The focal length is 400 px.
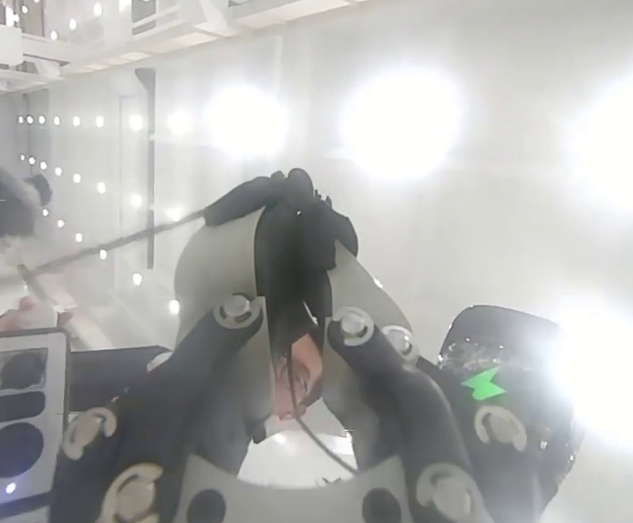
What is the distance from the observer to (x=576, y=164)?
2.133 m

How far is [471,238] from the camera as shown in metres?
2.721

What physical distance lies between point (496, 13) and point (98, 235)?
6156 mm

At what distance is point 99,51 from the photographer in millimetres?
5255

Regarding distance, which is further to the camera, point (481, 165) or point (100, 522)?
point (481, 165)

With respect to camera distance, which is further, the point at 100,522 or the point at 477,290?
the point at 477,290

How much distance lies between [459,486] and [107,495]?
0.054m

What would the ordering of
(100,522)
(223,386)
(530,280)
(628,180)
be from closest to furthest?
(100,522) < (223,386) < (628,180) < (530,280)

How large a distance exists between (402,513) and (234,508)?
0.026 metres

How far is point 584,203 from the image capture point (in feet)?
7.168

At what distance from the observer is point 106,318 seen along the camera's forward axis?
20.042ft

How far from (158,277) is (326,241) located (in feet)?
20.009

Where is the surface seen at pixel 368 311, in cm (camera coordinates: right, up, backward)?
(1.3, -1.2, -10.7)

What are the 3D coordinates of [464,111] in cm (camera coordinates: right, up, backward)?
(94.3, 97.2, -254.4)

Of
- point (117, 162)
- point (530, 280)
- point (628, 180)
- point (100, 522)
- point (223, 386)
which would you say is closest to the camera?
point (100, 522)

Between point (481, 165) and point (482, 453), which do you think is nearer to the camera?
point (482, 453)

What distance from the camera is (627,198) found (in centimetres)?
201.0

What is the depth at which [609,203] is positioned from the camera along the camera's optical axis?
2.111m

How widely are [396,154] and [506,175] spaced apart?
704mm

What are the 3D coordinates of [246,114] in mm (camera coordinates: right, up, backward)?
(-706, 1486, -3896)

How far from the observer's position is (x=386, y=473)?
7.3cm

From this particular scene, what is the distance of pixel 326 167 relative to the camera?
342.8 centimetres

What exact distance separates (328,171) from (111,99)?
435.7 cm
